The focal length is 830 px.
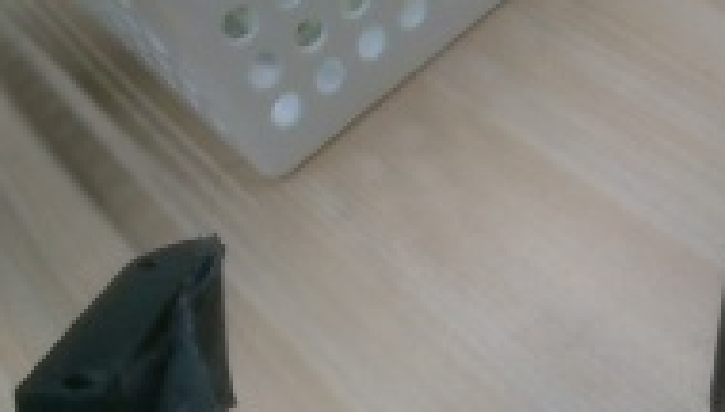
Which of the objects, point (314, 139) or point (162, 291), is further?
point (314, 139)

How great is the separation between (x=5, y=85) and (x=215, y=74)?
14.4cm

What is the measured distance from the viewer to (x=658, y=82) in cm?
21.7

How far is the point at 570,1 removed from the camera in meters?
0.244

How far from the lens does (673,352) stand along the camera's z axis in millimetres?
174

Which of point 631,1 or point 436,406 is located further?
point 631,1

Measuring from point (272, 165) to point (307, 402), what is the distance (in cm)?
6.9

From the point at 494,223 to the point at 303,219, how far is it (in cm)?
5.3

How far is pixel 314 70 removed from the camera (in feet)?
0.724

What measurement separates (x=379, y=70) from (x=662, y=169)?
82mm

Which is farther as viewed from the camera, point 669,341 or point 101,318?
point 669,341

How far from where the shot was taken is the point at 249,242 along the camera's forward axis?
0.230 meters

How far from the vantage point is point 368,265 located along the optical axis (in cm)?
21.3

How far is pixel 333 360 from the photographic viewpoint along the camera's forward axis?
7.89 inches

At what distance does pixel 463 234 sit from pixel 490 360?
0.036 metres

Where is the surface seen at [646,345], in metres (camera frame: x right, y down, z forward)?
(0.062, 0.030, 0.177)

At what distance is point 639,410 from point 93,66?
0.221 metres

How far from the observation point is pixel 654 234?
0.629 ft

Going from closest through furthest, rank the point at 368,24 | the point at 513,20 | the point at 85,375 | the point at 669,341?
the point at 85,375, the point at 669,341, the point at 368,24, the point at 513,20

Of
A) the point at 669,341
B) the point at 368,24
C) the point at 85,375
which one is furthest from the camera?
the point at 368,24

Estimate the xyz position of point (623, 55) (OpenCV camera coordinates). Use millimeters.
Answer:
(72, -41, 226)

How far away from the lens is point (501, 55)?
24.1 cm

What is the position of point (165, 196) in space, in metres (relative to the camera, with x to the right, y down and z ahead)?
(-0.058, -0.003, 0.251)
